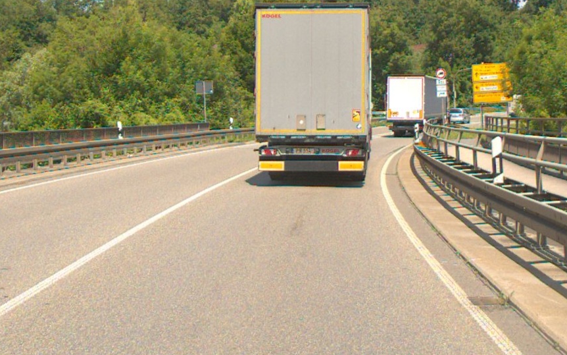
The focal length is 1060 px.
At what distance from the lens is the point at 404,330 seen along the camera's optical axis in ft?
26.0

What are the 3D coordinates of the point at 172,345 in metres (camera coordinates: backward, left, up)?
(-7.29, 0.76, -1.09)

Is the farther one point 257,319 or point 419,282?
point 419,282

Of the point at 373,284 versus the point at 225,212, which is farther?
the point at 225,212

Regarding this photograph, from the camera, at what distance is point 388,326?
319 inches

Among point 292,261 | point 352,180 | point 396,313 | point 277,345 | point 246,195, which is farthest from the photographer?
point 352,180

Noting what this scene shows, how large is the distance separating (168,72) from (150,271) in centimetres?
4641

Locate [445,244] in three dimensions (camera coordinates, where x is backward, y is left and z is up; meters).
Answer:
(-13.37, -2.02, -0.79)

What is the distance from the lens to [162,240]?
13427mm

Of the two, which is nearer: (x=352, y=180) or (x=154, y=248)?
(x=154, y=248)

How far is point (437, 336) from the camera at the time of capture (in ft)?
25.8

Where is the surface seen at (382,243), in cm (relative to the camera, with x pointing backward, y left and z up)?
(-1332, -123, -78)

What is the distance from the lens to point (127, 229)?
14.7 meters

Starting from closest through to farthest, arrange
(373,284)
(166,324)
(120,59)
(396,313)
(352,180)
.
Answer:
(166,324), (396,313), (373,284), (352,180), (120,59)

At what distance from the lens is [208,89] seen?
54.1 m

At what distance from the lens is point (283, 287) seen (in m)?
9.88

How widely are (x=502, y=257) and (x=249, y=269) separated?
9.00 ft

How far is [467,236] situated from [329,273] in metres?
3.33

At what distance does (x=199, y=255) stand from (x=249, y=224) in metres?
3.23

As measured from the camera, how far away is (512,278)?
10009 millimetres

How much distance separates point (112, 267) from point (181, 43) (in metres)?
50.0

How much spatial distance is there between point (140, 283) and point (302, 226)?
5.31 metres

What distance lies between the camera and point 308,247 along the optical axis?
12.9 m
